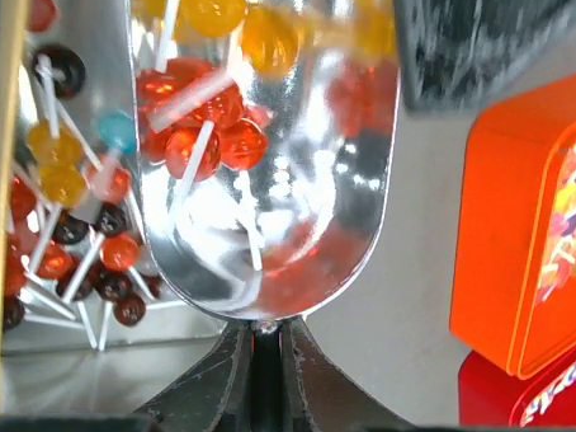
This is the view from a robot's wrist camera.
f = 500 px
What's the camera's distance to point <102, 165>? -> 0.182 m
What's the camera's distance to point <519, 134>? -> 0.277 m
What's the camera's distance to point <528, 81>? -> 0.314 m
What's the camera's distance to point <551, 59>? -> 0.318 m
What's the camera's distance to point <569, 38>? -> 0.320 m
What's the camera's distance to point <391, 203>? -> 0.287 m
